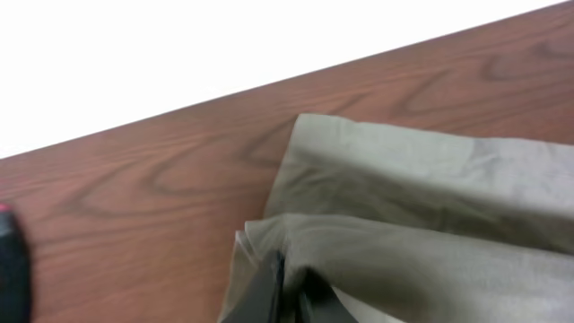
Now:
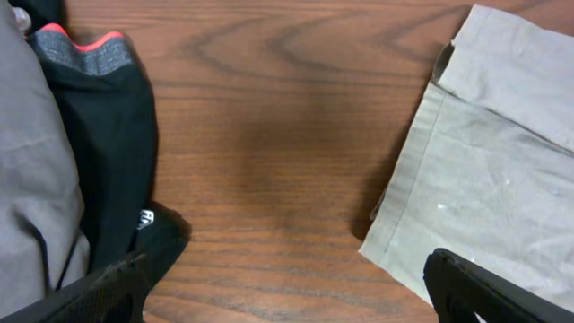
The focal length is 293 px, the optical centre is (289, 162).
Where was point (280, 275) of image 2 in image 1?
out of view
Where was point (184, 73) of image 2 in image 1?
[65, 227]
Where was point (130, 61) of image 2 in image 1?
[9, 230]
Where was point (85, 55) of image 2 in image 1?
out of view
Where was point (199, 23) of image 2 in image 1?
[81, 178]
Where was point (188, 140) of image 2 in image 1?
[66, 295]
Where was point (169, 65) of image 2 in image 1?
[50, 224]
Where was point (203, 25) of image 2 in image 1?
[84, 179]
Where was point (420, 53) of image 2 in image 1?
[272, 159]
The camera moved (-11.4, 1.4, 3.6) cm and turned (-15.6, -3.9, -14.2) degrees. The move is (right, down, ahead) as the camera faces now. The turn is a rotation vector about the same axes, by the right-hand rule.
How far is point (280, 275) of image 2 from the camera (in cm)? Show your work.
Same point in image 1: out of view, so can't triangulate
Estimated depth: about 23.4 cm
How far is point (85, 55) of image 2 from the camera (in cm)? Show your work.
Same point in image 1: out of view, so can't triangulate
Estimated depth: about 27.5 cm
